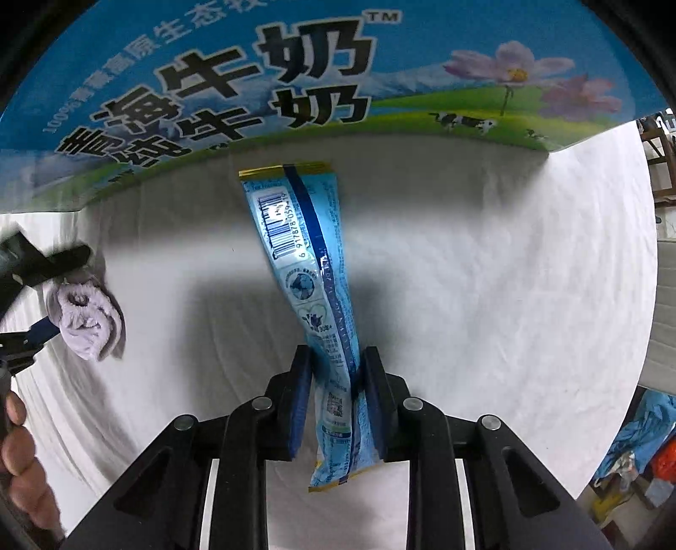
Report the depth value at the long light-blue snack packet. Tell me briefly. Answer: 9.6 cm.
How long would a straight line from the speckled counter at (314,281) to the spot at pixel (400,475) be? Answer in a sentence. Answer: I can't find the speckled counter in this picture.
